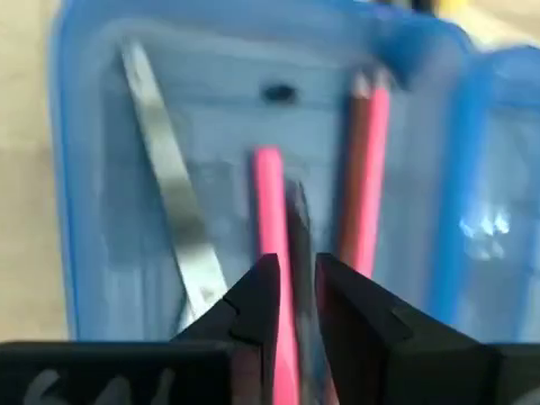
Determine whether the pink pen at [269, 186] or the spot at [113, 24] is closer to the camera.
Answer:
The spot at [113, 24].
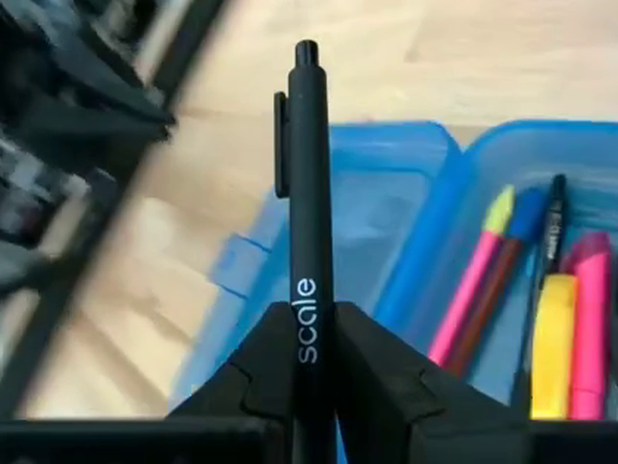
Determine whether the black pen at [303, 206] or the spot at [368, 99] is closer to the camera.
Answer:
The black pen at [303, 206].
